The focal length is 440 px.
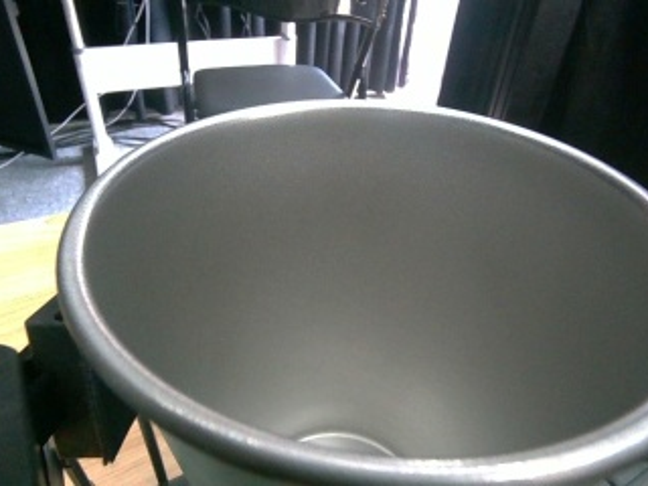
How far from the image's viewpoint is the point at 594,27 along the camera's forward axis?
4.031 ft

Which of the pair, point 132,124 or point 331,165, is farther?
point 132,124

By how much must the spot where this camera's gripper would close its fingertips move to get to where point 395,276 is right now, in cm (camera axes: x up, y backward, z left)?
(-0.2, -1.7, -1.5)

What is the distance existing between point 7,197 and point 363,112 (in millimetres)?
1675

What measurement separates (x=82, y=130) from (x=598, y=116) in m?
1.821

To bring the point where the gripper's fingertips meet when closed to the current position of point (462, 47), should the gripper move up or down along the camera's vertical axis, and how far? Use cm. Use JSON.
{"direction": "up", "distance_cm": 57.8}

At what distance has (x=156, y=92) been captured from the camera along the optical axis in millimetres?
1862

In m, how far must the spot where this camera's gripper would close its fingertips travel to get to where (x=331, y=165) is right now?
0.030

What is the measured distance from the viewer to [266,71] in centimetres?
119.1

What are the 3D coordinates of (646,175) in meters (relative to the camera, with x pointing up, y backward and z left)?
(0.180, -1.184, -0.855)

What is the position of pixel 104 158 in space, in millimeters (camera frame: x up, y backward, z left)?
(311, -1595, 813)

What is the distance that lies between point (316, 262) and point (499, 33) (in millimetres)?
1347

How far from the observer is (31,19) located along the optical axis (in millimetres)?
1506

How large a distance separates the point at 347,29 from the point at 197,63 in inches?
31.90

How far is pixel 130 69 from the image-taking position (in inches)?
58.84

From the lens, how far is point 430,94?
88.97 inches

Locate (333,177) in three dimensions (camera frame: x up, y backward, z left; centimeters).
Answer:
(1.8, -12.2, -0.2)

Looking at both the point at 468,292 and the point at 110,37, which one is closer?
the point at 468,292

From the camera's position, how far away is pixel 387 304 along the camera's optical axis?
0.133 metres

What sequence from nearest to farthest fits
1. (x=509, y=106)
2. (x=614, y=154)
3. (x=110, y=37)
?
(x=614, y=154)
(x=509, y=106)
(x=110, y=37)

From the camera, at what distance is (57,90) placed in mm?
1662

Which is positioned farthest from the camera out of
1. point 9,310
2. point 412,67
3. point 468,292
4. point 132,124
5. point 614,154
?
point 412,67

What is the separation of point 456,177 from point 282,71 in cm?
118.6

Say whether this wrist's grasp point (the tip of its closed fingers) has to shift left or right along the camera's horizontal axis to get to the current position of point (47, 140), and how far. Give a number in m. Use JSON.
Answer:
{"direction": "left", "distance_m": 0.873}

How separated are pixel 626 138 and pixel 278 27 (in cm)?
128.5

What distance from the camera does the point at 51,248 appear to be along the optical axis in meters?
0.298

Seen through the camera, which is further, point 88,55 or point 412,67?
point 412,67
